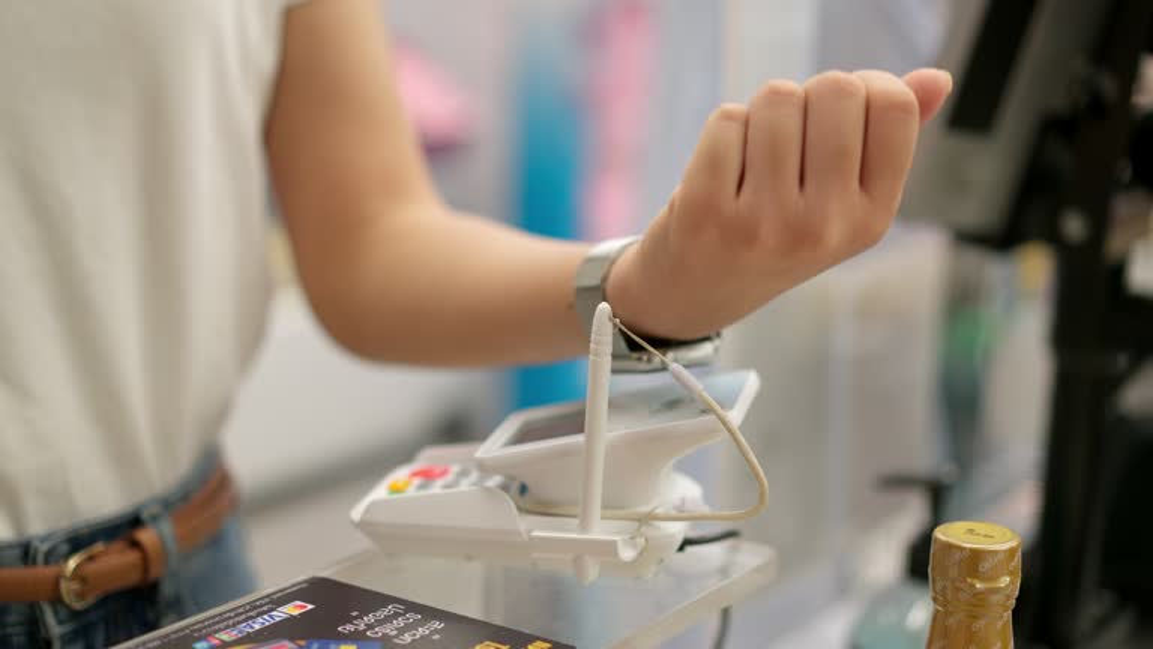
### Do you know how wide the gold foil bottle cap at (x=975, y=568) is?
3.5 centimetres

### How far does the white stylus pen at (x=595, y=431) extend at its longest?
10.8 centimetres

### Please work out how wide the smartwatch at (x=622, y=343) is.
4.3 centimetres

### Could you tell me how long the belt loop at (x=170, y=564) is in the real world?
5.8 centimetres

